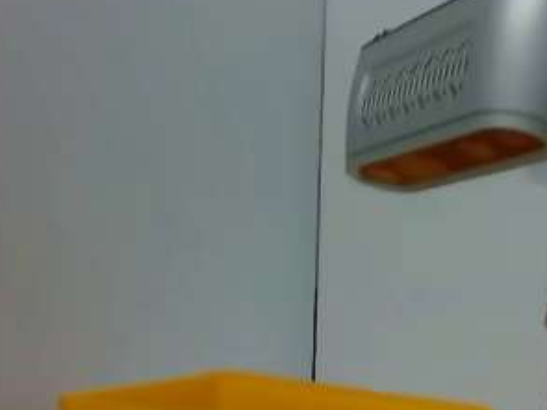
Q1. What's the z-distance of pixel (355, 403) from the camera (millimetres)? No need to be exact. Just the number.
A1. 638

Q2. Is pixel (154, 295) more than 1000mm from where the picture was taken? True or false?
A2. False.

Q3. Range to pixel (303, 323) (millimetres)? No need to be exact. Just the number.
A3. 987

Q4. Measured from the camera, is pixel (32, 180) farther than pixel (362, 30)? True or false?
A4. False.

